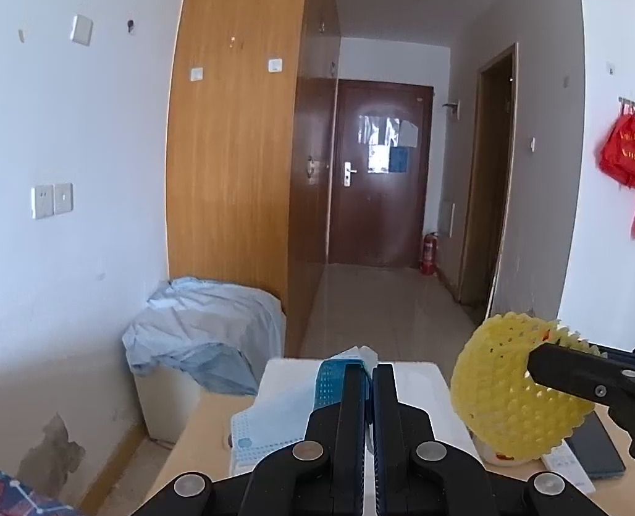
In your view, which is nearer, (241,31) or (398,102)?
(241,31)

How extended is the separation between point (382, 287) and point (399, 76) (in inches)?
89.91

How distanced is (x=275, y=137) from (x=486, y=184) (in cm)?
192.8

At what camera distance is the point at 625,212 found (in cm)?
135.5

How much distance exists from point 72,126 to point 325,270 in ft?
10.64

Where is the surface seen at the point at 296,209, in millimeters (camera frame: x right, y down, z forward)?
(-105, -235, 1829)

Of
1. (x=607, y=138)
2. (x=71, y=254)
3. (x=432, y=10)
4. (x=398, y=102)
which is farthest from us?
(x=398, y=102)

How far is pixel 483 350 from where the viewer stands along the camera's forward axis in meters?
0.15

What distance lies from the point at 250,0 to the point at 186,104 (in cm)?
55.2

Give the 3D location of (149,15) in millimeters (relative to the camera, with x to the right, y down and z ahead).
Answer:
(-715, -982, 1212)

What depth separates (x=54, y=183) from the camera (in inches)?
35.88

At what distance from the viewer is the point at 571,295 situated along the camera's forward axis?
148.6 centimetres

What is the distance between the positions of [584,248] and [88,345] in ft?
6.75

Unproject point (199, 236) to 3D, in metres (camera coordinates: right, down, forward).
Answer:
(-0.546, -0.102, 1.703)

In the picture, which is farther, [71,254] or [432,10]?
[432,10]

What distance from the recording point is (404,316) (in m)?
2.87

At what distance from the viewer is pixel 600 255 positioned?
1421 millimetres

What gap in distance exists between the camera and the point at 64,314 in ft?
3.25

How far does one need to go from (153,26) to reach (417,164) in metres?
3.22

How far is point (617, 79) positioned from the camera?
1211mm

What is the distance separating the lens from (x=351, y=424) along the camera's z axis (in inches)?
3.47

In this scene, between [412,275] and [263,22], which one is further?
[412,275]

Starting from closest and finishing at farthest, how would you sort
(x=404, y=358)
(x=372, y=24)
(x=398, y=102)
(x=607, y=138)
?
(x=607, y=138) < (x=404, y=358) < (x=372, y=24) < (x=398, y=102)
